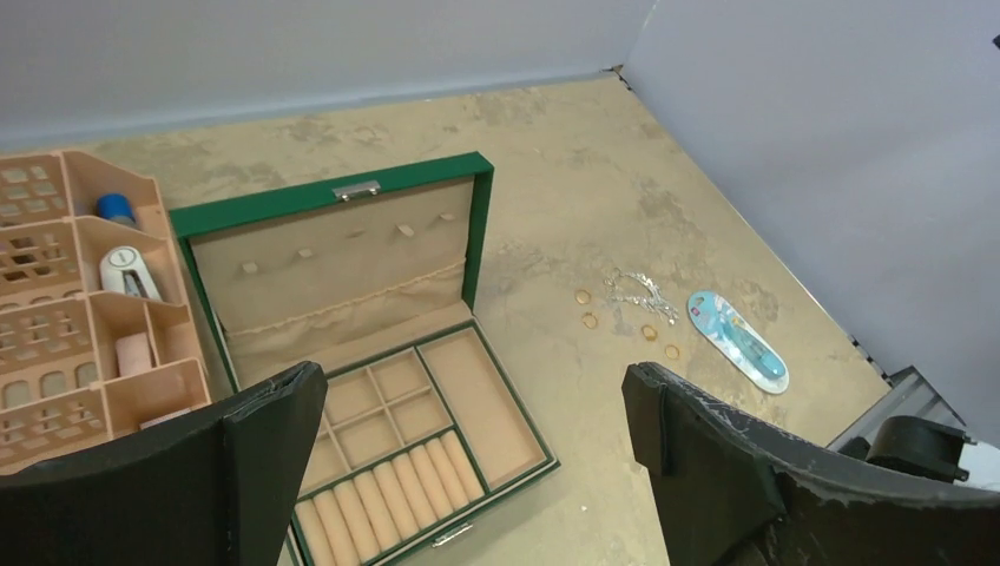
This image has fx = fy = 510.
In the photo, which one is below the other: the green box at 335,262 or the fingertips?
the fingertips
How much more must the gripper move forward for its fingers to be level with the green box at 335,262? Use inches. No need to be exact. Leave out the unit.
8
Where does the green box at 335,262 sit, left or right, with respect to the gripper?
left
